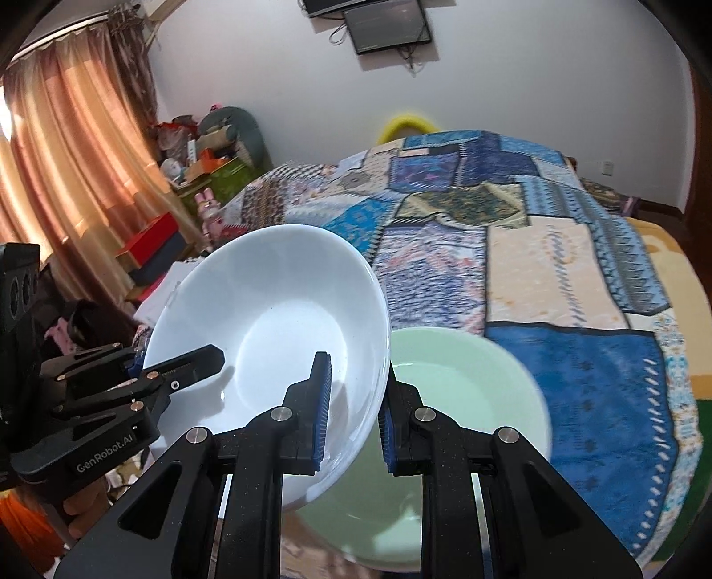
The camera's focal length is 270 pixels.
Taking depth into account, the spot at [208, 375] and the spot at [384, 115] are 153.4 cm apart.
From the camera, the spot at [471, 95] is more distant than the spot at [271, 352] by 87.0 cm.
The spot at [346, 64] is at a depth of 106.6 cm.
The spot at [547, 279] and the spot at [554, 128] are 141.4 cm apart.
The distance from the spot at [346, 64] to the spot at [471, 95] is 66.9 cm.
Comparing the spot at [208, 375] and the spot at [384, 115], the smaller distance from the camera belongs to the spot at [208, 375].
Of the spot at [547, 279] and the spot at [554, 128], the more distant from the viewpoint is the spot at [554, 128].
